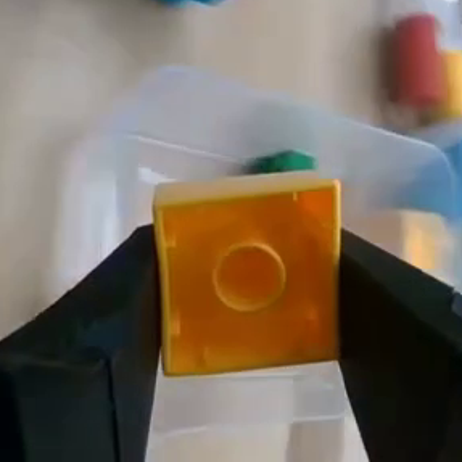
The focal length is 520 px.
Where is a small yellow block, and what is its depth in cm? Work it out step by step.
Position in the image: (245, 227)
Edges: (244, 177), (257, 368)
Apparent size = √((257 − 244)² + (368 − 177)²) = 191 px
Physical size ≈ 3.4 cm
Depth = focal length × physical size ÷ apparent size = 520 × 3.4 ÷ 191 = 9.3 cm
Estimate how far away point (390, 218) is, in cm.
33.0
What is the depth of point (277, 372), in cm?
30.2
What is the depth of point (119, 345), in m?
0.063
